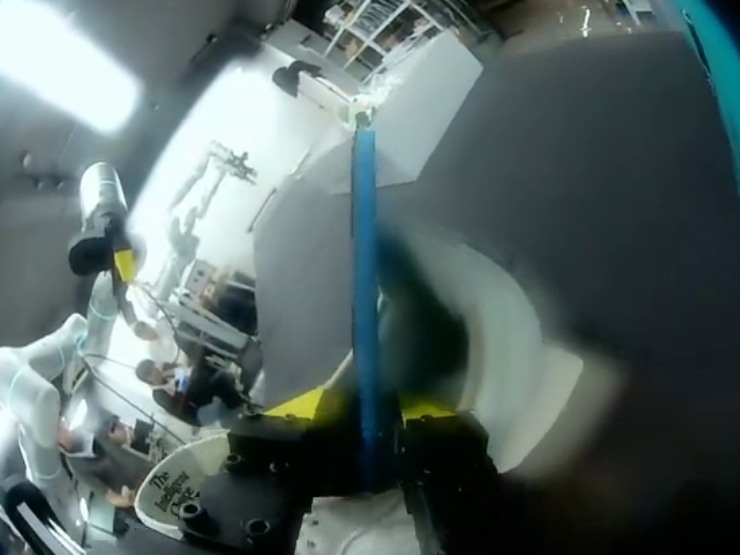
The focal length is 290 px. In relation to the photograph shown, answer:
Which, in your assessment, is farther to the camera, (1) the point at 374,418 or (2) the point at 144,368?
(2) the point at 144,368

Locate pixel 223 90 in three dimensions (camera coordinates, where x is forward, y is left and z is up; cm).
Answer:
(338.4, 231.9, 301.0)

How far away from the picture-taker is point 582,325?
4.92 inches

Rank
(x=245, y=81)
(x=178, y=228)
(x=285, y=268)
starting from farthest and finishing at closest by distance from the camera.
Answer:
1. (x=245, y=81)
2. (x=178, y=228)
3. (x=285, y=268)

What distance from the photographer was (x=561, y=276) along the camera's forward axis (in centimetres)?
14.9

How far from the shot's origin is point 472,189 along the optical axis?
0.261 m

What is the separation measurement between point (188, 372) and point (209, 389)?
0.515 m

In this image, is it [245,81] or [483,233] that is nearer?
[483,233]

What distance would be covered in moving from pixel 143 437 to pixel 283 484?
5054 mm

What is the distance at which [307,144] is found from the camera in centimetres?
429.7

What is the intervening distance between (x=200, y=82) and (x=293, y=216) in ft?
14.316

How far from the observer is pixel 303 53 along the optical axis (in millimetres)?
3691

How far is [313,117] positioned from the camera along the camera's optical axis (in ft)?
13.696

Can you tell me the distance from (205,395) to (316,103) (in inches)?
177.36

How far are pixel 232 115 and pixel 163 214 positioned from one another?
3.475 m

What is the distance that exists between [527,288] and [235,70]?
17.052ft

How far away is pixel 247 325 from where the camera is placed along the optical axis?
11.576ft

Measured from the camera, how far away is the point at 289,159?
4234 mm

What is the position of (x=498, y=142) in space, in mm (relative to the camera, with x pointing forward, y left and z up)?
(259, -138, 146)

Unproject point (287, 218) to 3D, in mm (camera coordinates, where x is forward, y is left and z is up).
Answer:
(1071, 321, 231)

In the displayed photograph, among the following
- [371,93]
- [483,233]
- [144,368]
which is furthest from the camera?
[144,368]

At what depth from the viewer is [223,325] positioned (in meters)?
1.912

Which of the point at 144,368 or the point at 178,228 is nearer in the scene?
the point at 178,228
